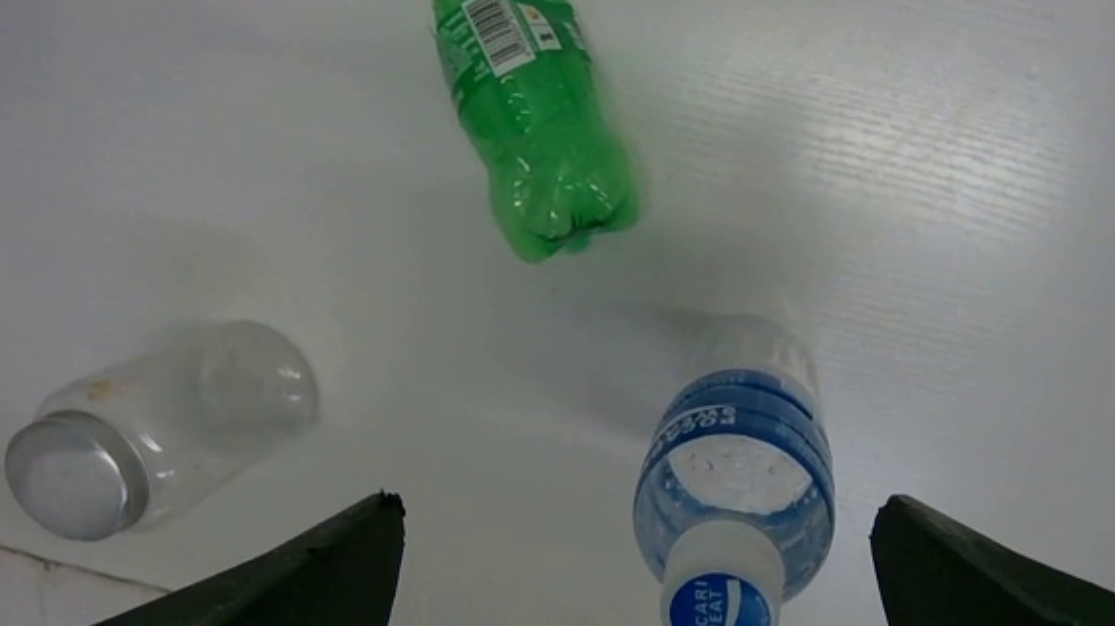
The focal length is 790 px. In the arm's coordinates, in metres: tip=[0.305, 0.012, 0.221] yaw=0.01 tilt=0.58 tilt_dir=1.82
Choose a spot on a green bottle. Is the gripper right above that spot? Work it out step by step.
Green bottle: pixel (509, 38)
Spot straight below the gripper: (716, 298)
Error right in the image ≈ -0.077 m
Error up in the image ≈ 0.109 m
Image right, in the arm's axes = (cos(yaw), sin(yaw)) = (cos(0.01), sin(0.01)) = (1.000, 0.010)
Image up, in the arm's axes = (-sin(yaw), cos(yaw)) = (-0.010, 1.000)
Move = error right × image right + error up × image up = -0.077 × (1.000, 0.010) + 0.109 × (-0.010, 1.000) = (-0.078, 0.108) m
Target = tip + move = (0.305, 0.012) + (-0.078, 0.108) = (0.227, 0.120) m
Distance to move = √((-0.078)² + 0.108²) = 0.133 m
Lined up (within 0.02 m)? 0.133 ≥ 0.02, so no
